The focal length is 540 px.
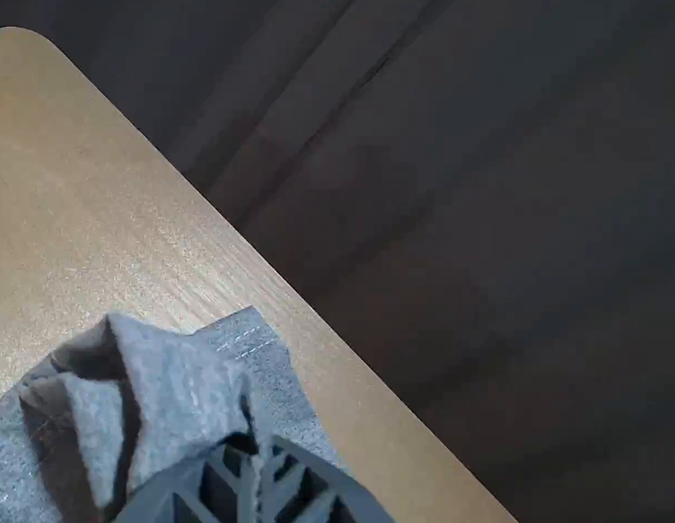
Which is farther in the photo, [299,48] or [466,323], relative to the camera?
[466,323]

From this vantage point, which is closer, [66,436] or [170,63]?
[66,436]

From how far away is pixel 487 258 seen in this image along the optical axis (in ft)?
2.64

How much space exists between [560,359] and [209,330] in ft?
2.47

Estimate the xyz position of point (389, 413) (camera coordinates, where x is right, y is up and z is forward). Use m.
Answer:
(0.027, -0.075, 0.268)

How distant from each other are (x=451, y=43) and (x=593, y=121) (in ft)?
0.65

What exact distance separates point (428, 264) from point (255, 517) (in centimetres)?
77.1

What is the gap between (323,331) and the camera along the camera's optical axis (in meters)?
0.27

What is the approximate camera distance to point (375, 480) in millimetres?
239

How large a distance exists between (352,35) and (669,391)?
26.74 inches

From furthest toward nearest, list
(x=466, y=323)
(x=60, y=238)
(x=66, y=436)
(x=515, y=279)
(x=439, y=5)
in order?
(x=466, y=323), (x=515, y=279), (x=439, y=5), (x=60, y=238), (x=66, y=436)

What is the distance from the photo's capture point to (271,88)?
788 mm

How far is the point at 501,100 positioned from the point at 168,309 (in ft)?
1.95

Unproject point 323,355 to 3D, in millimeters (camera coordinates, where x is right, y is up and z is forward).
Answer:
(-6, -45, 261)

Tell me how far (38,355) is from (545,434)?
2.964 feet

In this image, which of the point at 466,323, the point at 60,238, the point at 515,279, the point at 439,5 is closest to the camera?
the point at 60,238

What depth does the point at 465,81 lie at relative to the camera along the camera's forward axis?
0.70 metres

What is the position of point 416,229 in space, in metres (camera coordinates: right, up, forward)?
(0.121, 0.049, 0.823)

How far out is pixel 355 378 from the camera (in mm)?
265

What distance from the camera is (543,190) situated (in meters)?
0.73

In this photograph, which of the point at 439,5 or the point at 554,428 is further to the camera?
the point at 554,428

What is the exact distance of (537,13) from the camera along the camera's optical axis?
0.63 metres

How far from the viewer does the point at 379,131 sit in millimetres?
767
